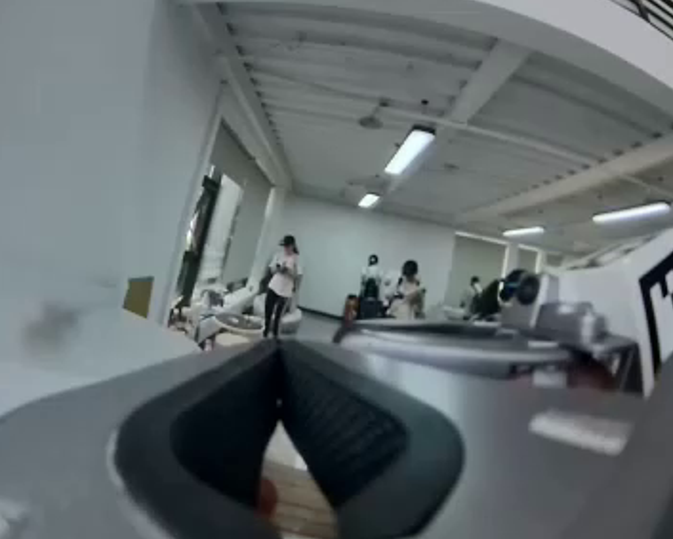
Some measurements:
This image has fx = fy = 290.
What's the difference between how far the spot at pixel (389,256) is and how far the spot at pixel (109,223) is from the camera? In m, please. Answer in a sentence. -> I'd say 4.2 meters.
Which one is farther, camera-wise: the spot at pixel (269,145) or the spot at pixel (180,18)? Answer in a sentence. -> The more distant is the spot at pixel (269,145).
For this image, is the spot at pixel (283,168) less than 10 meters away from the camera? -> yes
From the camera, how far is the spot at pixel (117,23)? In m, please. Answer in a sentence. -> It's roughly 0.8 meters from the lens.
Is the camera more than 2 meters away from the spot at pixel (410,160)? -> yes
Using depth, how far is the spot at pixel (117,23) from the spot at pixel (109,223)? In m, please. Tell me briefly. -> About 1.1 meters apart.
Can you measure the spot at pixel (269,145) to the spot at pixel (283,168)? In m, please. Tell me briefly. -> Close to 1.2 meters.
